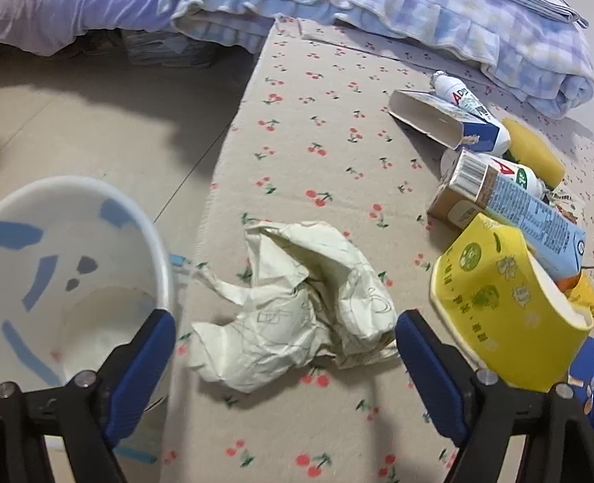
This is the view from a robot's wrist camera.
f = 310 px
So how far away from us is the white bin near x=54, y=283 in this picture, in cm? 24.3
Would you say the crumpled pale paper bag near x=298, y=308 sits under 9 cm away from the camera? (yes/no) no
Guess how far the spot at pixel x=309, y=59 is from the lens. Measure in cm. 29.4
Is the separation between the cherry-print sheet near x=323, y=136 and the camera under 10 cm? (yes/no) no
